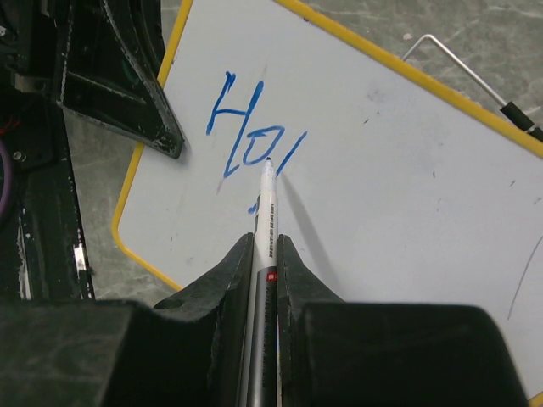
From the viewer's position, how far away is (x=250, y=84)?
18.1cm

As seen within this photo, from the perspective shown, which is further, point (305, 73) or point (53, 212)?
point (53, 212)

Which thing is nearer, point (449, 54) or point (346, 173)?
point (346, 173)

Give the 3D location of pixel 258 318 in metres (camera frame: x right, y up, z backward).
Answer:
(-0.006, -0.037, -0.106)

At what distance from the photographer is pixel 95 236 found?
36.7 cm

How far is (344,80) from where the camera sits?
16.6cm

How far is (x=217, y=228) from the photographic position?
220 millimetres

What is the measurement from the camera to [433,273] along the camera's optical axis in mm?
183

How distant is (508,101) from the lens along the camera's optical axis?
38.1 centimetres

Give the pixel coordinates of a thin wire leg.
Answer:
[464, 67]

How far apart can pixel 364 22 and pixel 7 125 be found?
1.479 ft

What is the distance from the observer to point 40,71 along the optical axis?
0.194 metres

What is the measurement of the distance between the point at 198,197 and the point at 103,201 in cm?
21.6

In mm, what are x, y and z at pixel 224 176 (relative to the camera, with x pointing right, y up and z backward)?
(-33, 15, -206)

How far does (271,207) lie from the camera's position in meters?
0.148

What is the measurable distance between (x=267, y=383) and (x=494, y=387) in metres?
0.073

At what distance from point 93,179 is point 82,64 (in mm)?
215

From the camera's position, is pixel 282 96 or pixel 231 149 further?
pixel 231 149

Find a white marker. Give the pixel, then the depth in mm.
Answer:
(266,203), 149 mm
